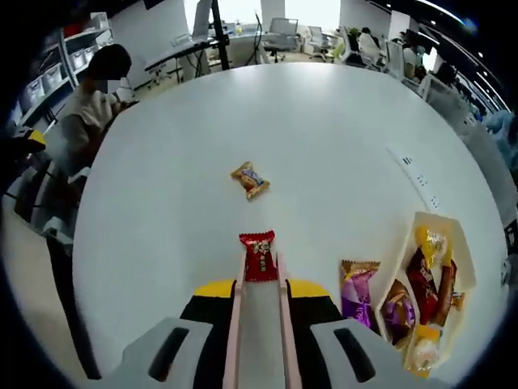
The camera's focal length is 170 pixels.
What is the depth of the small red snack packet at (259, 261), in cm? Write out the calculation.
Physical size ≈ 4.2 cm
Opposite edges: (256, 233), (262, 281)
Apparent size = √((262 − 256)² + (281 − 233)²) = 48 px
Distance = focal length × physical size / apparent size = 170 × 4.2 / 48 = 14.9 cm
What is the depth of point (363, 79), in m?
0.387
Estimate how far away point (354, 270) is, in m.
0.125
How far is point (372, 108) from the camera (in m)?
0.282
